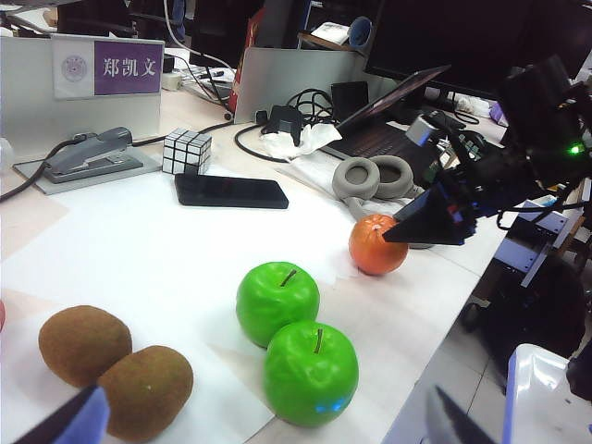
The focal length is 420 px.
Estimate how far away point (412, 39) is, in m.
1.096
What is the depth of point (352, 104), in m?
1.182
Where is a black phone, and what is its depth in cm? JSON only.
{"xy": [231, 191], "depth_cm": 63.8}
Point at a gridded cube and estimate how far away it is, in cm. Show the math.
Position in the image: (186, 151)
Edge pixels: (162, 150), (209, 155)
Apparent span = √((209 - 162)² + (155 - 150)²) = 47 px
Physical span ≈ 7.2 cm
Distance = focal length · physical span / apparent span = 420 · 7.2 / 47 = 64.3 cm
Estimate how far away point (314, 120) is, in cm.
103.2
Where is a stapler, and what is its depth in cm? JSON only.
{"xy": [92, 153], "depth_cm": 58.6}
